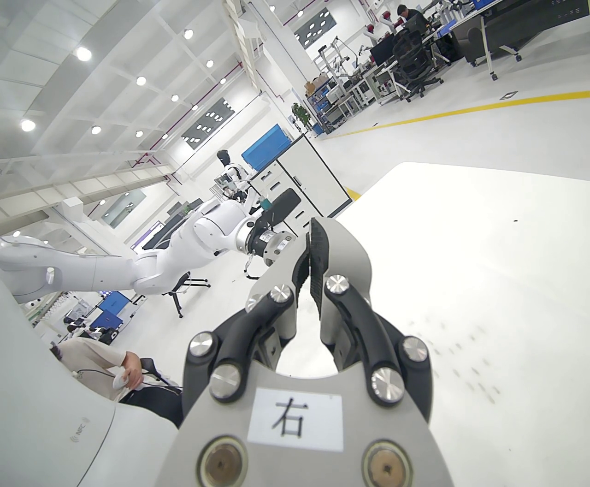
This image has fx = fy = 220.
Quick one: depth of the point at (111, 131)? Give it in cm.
~442.1cm
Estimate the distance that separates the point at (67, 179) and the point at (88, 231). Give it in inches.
~48.7in
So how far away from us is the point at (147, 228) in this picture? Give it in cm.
~576.2cm
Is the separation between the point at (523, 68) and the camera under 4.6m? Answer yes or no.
yes
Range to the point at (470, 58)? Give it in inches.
~113.5in
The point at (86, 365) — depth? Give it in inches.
~36.6in
